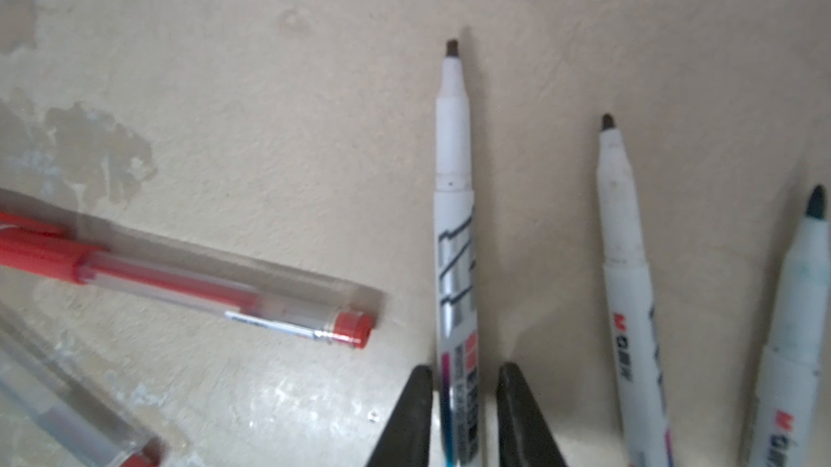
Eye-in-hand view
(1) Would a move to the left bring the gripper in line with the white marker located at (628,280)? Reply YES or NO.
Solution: NO.
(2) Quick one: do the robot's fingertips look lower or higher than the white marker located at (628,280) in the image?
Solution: In the image, the robot's fingertips appear lower than the white marker located at (628,280).
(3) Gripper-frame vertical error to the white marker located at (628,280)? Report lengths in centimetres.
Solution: Go 3.0 centimetres up.
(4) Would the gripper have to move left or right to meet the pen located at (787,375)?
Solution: Pretty sure it's right.
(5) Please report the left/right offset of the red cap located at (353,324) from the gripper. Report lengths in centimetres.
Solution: I'd say 3.0 centimetres left.
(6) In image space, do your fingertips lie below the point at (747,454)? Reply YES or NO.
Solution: NO.
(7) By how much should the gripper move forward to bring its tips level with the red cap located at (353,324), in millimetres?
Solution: 9 millimetres in the pointing direction.
